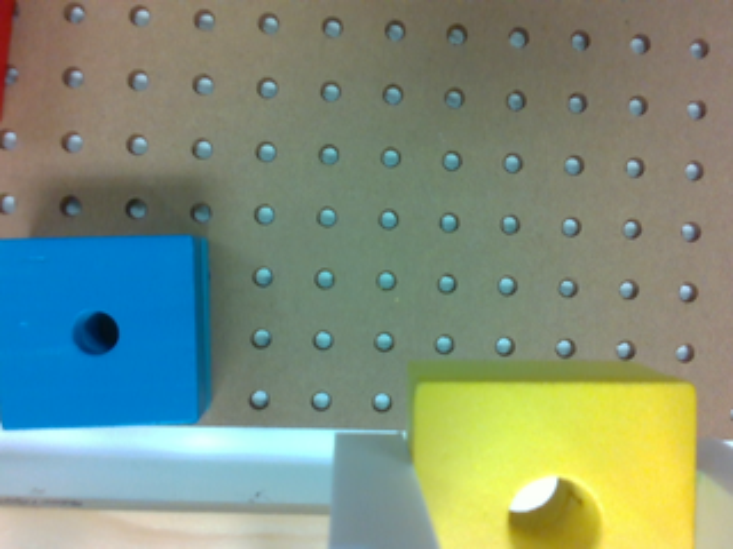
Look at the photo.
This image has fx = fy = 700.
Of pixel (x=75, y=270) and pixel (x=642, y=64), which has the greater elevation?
pixel (x=75, y=270)
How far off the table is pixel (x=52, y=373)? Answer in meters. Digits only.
0.028
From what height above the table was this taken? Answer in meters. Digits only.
0.282
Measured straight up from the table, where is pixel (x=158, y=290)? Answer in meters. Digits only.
0.029
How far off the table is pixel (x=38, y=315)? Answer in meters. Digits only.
0.028
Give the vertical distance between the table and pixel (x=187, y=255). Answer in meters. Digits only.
0.030
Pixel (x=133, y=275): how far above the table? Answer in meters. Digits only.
0.030
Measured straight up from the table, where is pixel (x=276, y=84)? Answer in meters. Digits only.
0.000
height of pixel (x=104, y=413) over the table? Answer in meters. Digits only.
0.028
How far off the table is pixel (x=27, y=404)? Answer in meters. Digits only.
0.028
